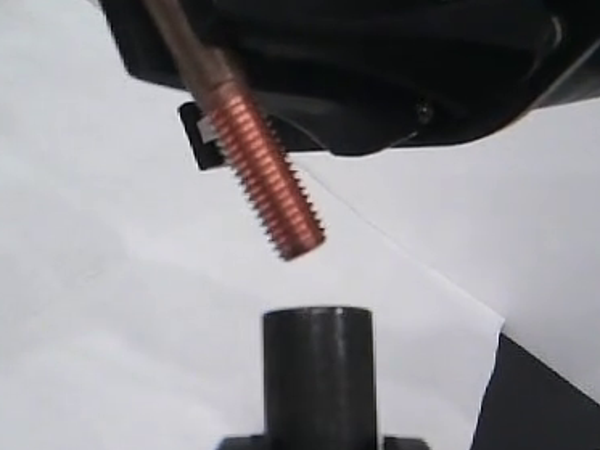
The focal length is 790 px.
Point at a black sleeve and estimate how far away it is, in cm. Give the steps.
Position in the image: (317, 400)
Edges: (266, 424), (376, 421)
Size in the image = √((376 − 266)² + (424 − 421)²) = 110 px
Actual size ≈ 1.7 cm
Distance = focal length × actual size / size in the image = 790 × 1.7 / 110 = 12.2 cm
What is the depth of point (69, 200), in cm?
58.6
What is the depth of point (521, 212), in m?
0.76
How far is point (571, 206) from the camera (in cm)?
73.5
